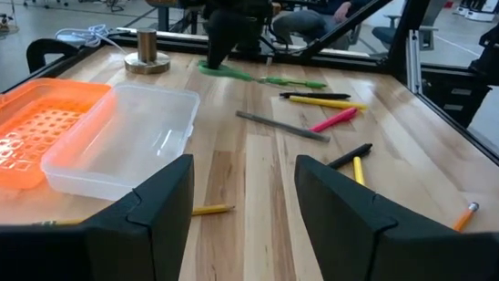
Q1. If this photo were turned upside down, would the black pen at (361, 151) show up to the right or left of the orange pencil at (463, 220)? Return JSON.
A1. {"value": "right"}

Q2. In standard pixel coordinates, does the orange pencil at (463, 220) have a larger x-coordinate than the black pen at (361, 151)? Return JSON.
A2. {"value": "yes"}

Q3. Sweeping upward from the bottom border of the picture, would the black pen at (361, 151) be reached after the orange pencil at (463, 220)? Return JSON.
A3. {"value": "yes"}

